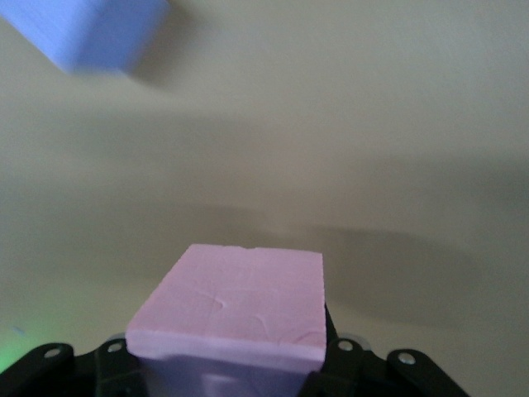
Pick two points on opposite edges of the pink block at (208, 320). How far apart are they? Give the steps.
True size: about 6.7 cm
Edge pixels: (131, 320), (324, 320)
Size in pixels = 324 - 131 = 193 px
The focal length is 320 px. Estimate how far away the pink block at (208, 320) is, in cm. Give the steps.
Distance from the camera = focal length * true size / size in pixels = 320 * 6.7 / 193 = 11.1 cm
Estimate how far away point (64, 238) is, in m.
0.28
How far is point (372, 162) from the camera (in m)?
0.22
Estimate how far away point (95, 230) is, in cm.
27.1
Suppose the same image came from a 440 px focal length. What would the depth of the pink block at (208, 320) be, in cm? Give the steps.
Distance from the camera = focal length * true size / size in pixels = 440 * 6.7 / 193 = 15.3 cm
